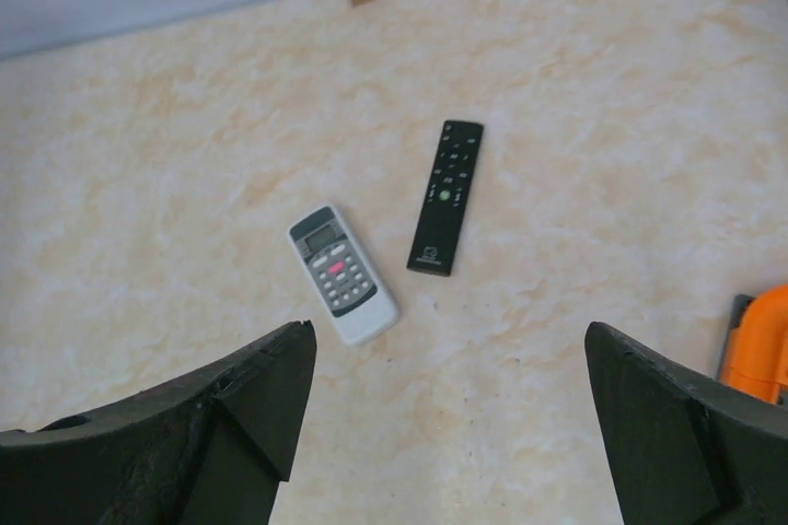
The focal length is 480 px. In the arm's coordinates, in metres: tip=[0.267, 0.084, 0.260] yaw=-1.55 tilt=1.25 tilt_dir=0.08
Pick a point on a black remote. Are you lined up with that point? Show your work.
Black remote: pixel (430, 259)
Going straight down, the gripper lands at: (503, 403)
Offset right in the picture ≈ -0.058 m
Offset up in the picture ≈ 0.119 m
Picture right, in the arm's axes = (cos(yaw), sin(yaw)) = (cos(-1.55), sin(-1.55)) = (0.021, -1.000)
Picture up, in the arm's axes = (-sin(yaw), cos(yaw)) = (1.000, 0.021)
Move = offset right · picture right + offset up · picture up = -0.058 · (0.021, -1.000) + 0.119 · (1.000, 0.021) = (0.118, 0.060) m
New position = tip + move = (0.267, 0.084) + (0.118, 0.060) = (0.385, 0.144) m
Length of the move = √(0.118² + 0.060²) = 0.132 m
Lined up (within 0.02 m)? 0.132 ≥ 0.02, so no
